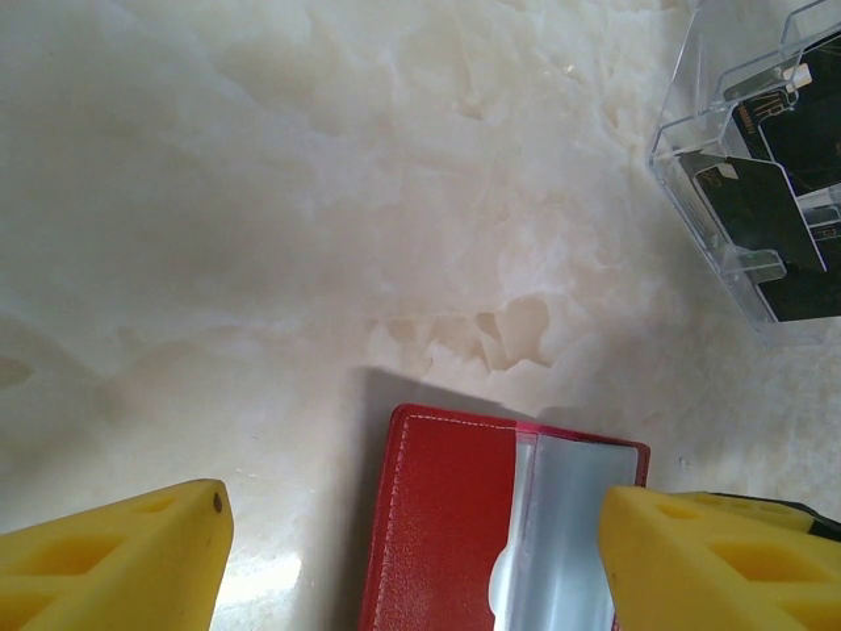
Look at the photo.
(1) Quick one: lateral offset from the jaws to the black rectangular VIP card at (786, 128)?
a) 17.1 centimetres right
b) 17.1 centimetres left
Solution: a
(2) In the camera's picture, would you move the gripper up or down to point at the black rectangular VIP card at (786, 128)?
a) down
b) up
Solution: b
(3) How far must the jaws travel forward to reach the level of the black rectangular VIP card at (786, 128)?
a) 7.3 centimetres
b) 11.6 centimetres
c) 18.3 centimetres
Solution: c
